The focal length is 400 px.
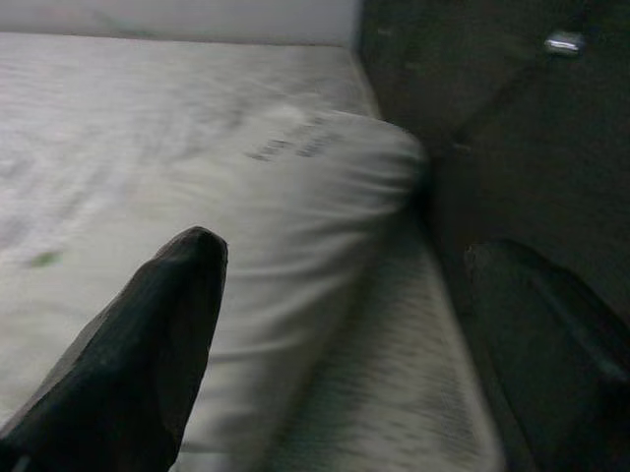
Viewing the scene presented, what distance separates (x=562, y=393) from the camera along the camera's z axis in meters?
0.067

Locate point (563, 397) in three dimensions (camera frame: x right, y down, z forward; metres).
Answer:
(0.041, 0.028, 0.067)

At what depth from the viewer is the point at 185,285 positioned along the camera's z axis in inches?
2.89

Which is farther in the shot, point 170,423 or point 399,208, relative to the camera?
point 399,208

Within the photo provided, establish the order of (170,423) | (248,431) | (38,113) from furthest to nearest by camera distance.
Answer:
(38,113), (248,431), (170,423)

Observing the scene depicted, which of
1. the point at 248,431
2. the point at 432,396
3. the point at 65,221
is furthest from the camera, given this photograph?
the point at 65,221

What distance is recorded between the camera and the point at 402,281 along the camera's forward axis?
53.9 cm

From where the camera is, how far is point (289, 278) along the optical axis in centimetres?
37.5

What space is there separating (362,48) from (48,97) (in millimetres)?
787

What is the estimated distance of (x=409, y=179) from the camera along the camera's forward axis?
0.563 m

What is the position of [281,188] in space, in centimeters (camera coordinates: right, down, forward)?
(-3.9, -4.9, 43.8)

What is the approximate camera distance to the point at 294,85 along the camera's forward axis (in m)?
1.024

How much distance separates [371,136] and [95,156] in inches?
20.83

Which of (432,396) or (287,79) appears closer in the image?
(432,396)

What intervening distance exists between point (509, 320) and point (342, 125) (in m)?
0.501

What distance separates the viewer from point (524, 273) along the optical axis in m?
0.079

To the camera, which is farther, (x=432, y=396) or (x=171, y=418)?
(x=432, y=396)

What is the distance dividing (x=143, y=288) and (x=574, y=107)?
1.085 ft

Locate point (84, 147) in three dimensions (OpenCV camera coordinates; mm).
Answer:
(-453, -167, 776)

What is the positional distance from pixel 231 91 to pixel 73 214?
1.664 feet

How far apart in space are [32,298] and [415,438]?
1.265ft

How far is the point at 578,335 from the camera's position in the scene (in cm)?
6.4

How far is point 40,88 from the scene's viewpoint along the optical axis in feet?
3.137
